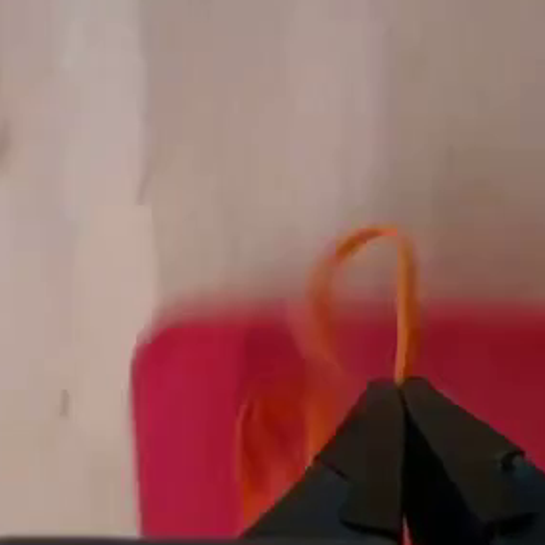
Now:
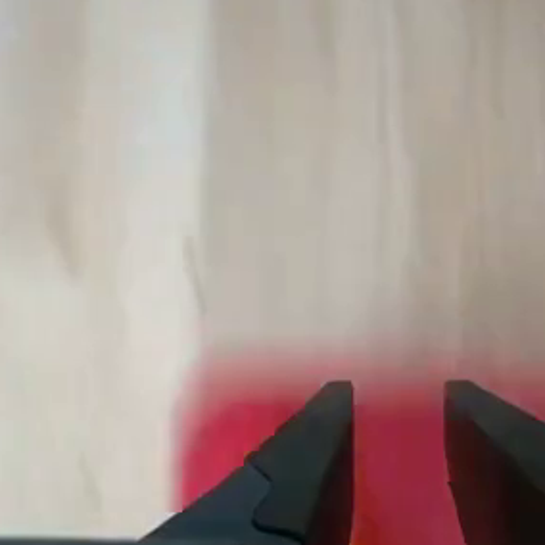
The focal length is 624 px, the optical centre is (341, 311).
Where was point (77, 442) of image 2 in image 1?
[35, 370]
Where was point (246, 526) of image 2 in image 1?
on the gripper
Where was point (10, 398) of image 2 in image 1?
out of view
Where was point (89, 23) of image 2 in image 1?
out of view
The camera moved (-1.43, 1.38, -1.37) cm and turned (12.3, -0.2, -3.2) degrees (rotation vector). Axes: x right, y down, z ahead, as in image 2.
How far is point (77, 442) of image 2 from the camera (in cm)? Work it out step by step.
In image 1: (35, 370)
Lens distortion: small
With the camera's turn undone = (35, 370) rotated by (-12.3, 0.2, 3.2) degrees = (18, 492)
Disparity in x = 18 − 77 = -59 px
Pixels from centre = 18 − 341 = -323 px
Depth = (focal length × move right − pixels from centre × move ahead) / disparity = (624 × (-1.43) − (-323) × (-1.37)) / (-59) = (-892.32 − 442.51) / (-59) = -1334.83 / (-59) = 22.6 cm
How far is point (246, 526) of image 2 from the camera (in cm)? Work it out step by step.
In image 1: it moves with the camera, so can't triangulate
Depth ≈ 6.0 cm
